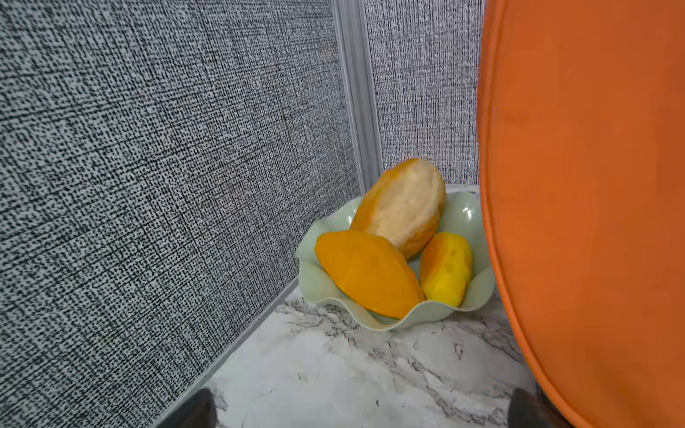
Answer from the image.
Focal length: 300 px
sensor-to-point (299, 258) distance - 31.3cm
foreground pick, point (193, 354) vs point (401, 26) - point (193, 354)
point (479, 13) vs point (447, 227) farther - point (479, 13)
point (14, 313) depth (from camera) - 23.3cm
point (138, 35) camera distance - 29.7cm
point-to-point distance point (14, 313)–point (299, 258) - 22.2cm
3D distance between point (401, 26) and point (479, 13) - 11.9cm
